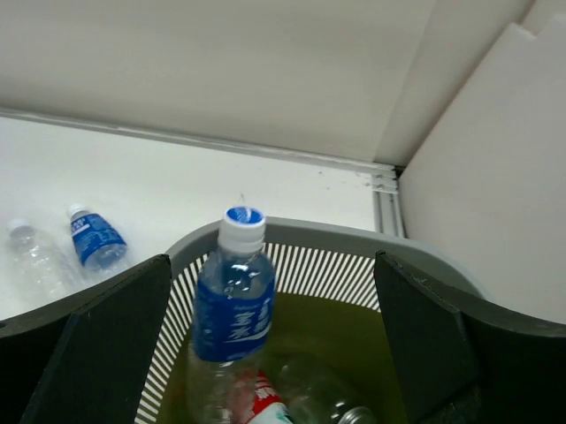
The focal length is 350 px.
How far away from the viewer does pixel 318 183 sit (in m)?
0.723

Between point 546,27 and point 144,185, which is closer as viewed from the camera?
point 546,27

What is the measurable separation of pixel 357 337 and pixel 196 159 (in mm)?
498

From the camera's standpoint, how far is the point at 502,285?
1.444 feet

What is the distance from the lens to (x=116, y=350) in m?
0.099

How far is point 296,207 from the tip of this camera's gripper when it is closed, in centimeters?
53.0

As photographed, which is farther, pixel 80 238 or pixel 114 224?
pixel 114 224

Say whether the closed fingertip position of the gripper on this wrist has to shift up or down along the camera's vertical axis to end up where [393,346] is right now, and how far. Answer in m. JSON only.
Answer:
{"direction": "down", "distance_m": 0.028}

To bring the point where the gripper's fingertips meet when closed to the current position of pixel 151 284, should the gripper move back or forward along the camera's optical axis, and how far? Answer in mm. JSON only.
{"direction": "back", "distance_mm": 23}

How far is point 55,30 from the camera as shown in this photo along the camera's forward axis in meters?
0.636

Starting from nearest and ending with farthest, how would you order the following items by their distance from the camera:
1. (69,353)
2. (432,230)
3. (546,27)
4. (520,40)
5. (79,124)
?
(69,353) < (546,27) < (520,40) < (432,230) < (79,124)

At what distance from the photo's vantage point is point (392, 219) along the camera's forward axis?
0.696 metres

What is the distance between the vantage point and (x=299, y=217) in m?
0.661

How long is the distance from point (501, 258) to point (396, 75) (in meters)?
0.374

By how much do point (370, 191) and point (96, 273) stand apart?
1.726 feet

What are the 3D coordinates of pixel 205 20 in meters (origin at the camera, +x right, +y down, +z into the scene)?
(-0.136, -0.334, 0.598)

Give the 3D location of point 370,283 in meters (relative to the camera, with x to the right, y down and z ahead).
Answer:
(0.076, 0.061, 0.309)

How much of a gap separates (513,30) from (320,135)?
37.5 centimetres

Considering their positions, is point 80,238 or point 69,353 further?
point 80,238

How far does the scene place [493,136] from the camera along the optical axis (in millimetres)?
525

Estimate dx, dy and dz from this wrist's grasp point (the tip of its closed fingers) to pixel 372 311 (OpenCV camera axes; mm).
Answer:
(91, 75, 190)

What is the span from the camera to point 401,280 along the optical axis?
11.3cm

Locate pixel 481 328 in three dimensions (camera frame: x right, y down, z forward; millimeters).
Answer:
(39, 23, 69)

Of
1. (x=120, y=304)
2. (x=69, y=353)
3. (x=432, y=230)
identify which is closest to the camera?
(x=69, y=353)

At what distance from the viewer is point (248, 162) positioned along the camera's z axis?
0.736 m

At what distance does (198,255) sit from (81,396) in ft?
0.587

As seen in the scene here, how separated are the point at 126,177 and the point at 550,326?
708 millimetres
